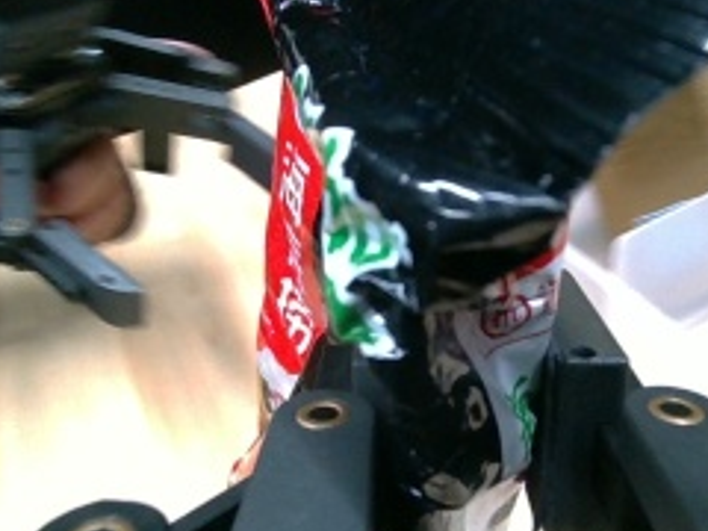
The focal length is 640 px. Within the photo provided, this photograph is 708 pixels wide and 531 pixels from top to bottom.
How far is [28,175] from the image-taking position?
24.5 centimetres

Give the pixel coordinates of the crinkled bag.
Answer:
(494, 104)

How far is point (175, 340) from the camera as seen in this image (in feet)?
1.085

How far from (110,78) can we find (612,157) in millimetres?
206

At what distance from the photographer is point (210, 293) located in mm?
354

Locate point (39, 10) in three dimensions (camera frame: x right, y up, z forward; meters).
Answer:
(-0.117, 0.096, 0.251)

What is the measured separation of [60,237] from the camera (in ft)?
0.755

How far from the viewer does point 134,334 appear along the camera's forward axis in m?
0.342

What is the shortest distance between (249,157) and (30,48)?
91 millimetres

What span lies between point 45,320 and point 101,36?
0.558 feet

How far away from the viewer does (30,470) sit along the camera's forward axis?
286mm

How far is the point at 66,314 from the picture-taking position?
0.372 metres

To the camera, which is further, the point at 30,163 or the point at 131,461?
the point at 131,461

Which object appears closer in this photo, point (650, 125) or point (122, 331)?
point (650, 125)

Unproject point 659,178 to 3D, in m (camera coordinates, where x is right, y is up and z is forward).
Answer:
(0.117, 0.033, 0.236)

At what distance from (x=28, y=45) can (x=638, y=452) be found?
0.879 ft

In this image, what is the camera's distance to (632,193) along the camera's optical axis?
23.8 cm

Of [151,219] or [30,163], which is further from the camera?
[151,219]
